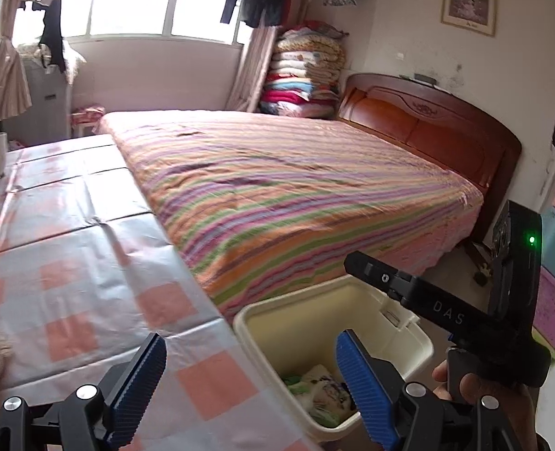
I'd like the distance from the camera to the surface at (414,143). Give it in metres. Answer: About 2.008m
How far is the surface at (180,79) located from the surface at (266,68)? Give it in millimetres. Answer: About 878mm
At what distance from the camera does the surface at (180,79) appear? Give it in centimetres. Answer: About 246.1cm
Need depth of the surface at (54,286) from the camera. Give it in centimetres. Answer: About 25.8cm
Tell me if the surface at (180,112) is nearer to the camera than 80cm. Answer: No
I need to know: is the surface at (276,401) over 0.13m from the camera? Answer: Yes
